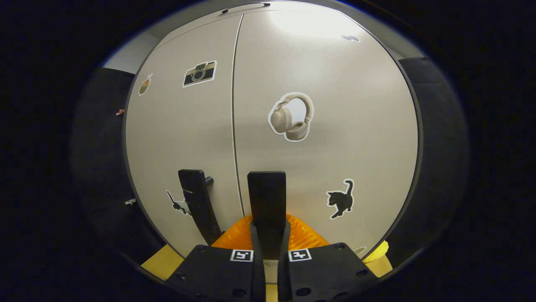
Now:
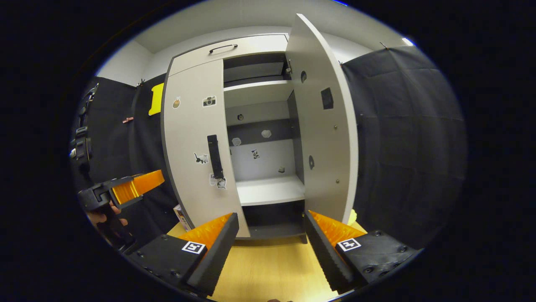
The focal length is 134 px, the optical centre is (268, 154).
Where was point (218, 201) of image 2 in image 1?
hidden
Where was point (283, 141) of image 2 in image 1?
hidden
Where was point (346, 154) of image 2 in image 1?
moved
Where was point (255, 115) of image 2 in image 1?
hidden
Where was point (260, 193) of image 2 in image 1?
hidden
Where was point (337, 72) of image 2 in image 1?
moved
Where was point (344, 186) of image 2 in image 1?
moved
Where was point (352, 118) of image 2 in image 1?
moved
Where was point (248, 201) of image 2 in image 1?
hidden
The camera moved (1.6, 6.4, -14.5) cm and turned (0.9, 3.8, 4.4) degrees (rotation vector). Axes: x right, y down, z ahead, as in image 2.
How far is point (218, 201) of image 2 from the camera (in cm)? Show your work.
Match in image 1: hidden, so can't triangulate
Depth by eye ≈ 37.8 cm
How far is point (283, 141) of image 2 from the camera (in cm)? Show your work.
Match in image 1: hidden, so can't triangulate
Depth by eye ≈ 63.9 cm
